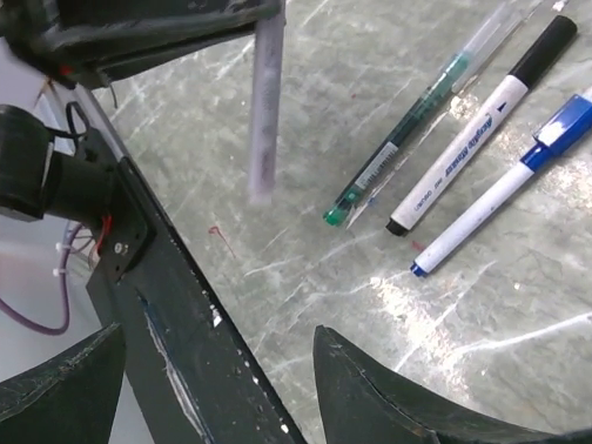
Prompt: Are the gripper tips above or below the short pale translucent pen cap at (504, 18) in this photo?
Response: below

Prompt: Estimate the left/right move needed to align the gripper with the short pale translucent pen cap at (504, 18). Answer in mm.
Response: 144 mm right

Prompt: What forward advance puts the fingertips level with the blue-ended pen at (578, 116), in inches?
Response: 3.9 in

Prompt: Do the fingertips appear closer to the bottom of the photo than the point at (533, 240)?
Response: yes

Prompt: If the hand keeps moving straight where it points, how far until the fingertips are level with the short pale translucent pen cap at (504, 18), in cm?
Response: 17.4 cm

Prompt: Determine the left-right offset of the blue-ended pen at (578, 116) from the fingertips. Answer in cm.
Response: 15.3 cm right

